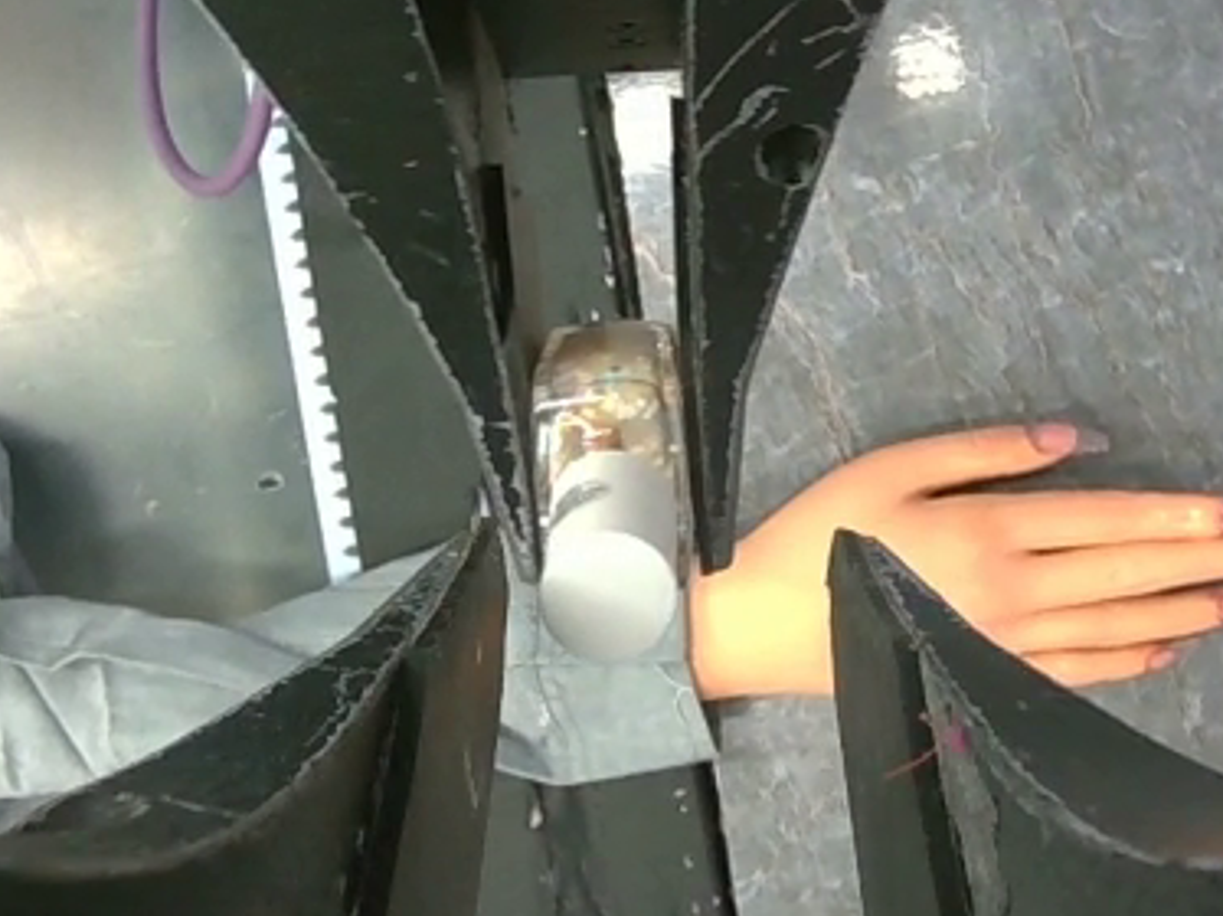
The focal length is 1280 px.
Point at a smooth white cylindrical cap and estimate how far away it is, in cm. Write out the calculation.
Pixel: (606, 590)
Endpoints: (544, 556), (671, 556)
Span in the image = 671 - 544 = 127 px
Physical span: about 1.4 cm
Distance from the camera = focal length * physical span / span in the image = 1280 * 1.4 / 127 = 14.1 cm
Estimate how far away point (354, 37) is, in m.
0.126
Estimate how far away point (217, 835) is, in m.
0.068
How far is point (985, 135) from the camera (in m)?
0.433
